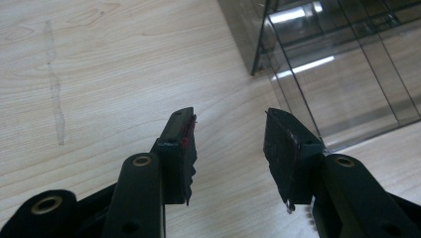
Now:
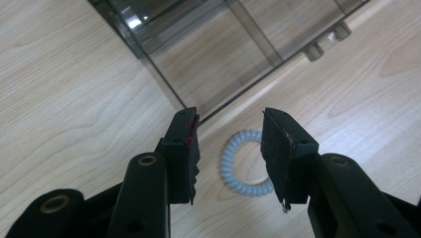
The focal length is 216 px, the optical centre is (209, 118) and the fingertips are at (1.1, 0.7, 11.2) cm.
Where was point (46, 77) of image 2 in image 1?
[159, 67]
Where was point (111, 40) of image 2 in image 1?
[227, 51]
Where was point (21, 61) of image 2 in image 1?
[142, 48]
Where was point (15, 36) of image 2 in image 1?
[144, 26]
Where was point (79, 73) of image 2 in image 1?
[190, 72]
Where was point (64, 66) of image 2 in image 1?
[178, 62]
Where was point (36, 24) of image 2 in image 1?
[164, 21]
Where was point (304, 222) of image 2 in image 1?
out of view
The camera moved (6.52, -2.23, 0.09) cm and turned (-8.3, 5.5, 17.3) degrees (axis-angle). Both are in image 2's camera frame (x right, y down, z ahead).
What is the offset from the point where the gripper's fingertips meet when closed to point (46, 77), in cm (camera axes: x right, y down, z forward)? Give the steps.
Same point in image 1: (159, 67)
Lens distortion: small
Corrected for the turn = (159, 67) rotated by (8.3, -5.5, -17.3) degrees = (115, 53)
Disparity in x = 115 - 46 = 69 px
Pixels from centre = 115 - 209 = -94 px
Depth = (focal length * move right - pixels from centre * move ahead) / disparity = (216 * 6.52 - (-94) * 0.09) / 69 = (1408.32 - (-8.46)) / 69 = 1416.78 / 69 = 20.5 cm
Right of the camera ~ -15.7 cm
Down from the camera ~ -4.0 cm
Offset = (right, down, depth) - fingertips = (-15.7, -4.0, 20.5) - (1.1, 0.7, 11.2) = (-16.8, -4.7, 9.3) cm
Between the fingers? no
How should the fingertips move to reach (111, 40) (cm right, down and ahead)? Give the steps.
Same point in image 1: (227, 51)
Lens distortion: small
Corrected for the turn = (227, 51) rotated by (8.3, -5.5, -17.3) degrees = (180, 16)
Disparity in x = 180 - 111 = 69 px
Pixels from centre = 180 - 209 = -29 px
Depth = (focal length * move right - pixels from centre * move ahead) / disparity = (216 * 6.52 - (-29) * 0.09) / 69 = (1408.32 - (-2.61)) / 69 = 1410.93 / 69 = 20.4 cm
Right of the camera = (x - centre x) * depth / focal length = (111 - 209) * 20.4 / 216 = -9.3 cm
Down from the camera = (y - centre y) * depth / focal length = (40 - 118) * 20.4 / 216 = -7.4 cm
Offset = (right, down, depth) - fingertips = (-9.3, -7.4, 20.4) - (1.1, 0.7, 11.2) = (-10.4, -8.1, 9.2) cm
Between the fingers? no
